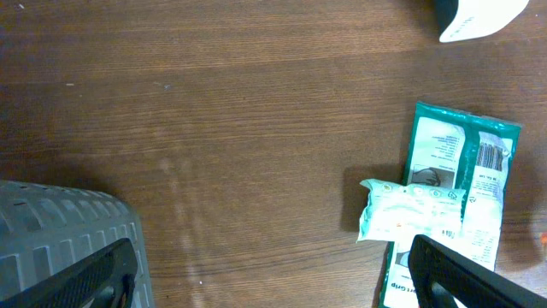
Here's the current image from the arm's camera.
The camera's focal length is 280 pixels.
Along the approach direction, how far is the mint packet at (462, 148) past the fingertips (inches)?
9.9 in
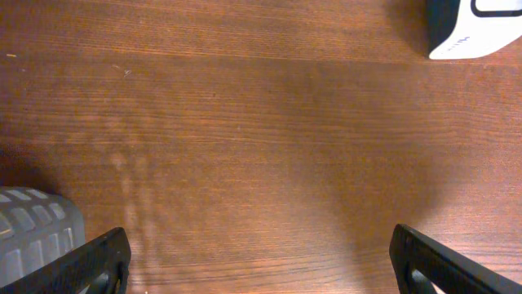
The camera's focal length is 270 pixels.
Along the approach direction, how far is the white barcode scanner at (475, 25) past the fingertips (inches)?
9.8 in
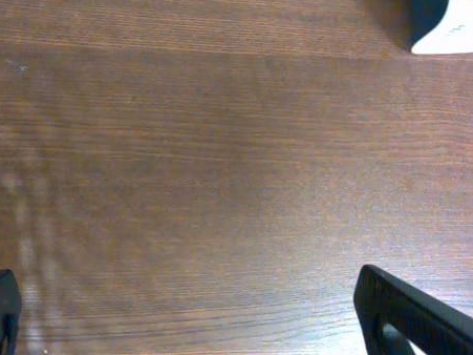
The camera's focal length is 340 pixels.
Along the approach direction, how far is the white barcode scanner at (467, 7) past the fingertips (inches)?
9.7 in
